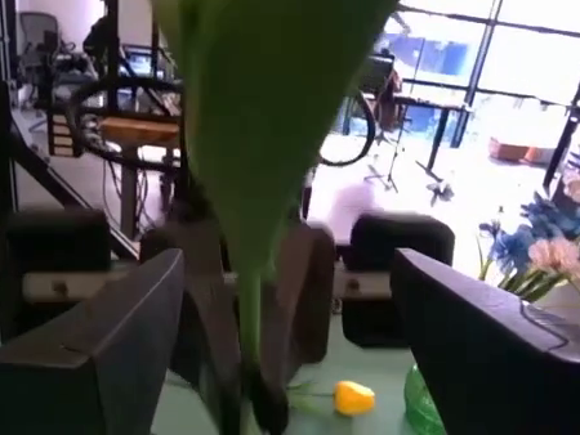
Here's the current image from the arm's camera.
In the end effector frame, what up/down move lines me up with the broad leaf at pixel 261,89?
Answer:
Up 4.7 cm.
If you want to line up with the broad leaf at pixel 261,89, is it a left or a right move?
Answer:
Left.
